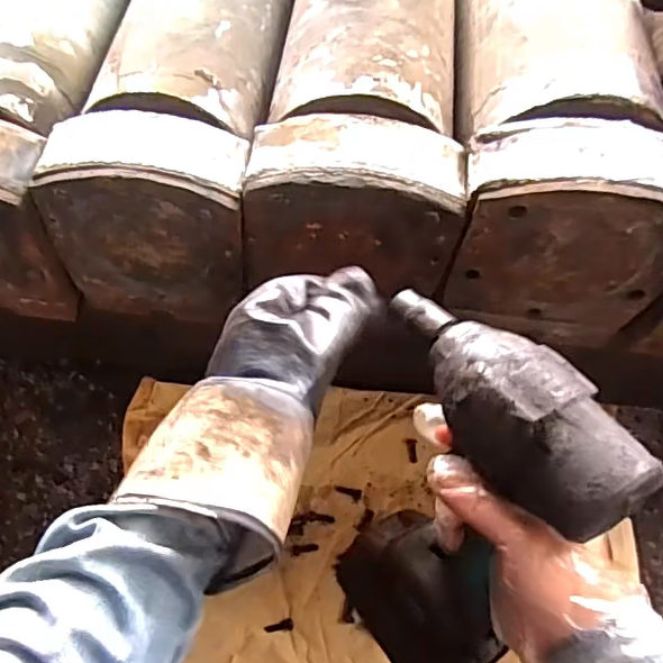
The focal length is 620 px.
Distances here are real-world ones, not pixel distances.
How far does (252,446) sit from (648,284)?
1.158ft

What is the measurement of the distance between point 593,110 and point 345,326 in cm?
25.3

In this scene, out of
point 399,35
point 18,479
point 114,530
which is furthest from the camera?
point 18,479

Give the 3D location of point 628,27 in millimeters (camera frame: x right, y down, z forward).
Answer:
(231, -239, 532)

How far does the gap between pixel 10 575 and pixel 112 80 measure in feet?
1.270

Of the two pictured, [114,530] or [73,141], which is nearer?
[114,530]

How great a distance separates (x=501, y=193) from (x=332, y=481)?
49.5 cm

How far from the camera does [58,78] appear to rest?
1.733 feet

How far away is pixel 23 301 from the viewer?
0.554m

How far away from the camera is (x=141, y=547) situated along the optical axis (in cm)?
28.2

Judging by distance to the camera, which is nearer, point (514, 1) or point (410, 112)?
point (410, 112)

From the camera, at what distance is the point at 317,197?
44.5cm

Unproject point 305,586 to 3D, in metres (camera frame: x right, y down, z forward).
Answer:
(-0.034, 0.313, 0.759)

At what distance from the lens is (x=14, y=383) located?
88.1cm

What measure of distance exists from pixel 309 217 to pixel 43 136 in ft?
0.748

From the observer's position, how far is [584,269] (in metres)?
0.495

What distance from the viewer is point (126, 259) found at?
0.501m

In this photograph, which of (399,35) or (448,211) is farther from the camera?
(399,35)

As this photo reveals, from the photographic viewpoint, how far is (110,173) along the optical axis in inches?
17.01

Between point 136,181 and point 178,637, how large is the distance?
300 millimetres

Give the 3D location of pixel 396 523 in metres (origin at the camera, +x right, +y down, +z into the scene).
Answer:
(0.047, 0.145, 0.475)

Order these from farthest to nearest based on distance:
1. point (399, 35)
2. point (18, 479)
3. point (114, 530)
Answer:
point (18, 479) > point (399, 35) > point (114, 530)

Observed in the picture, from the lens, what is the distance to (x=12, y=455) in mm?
819
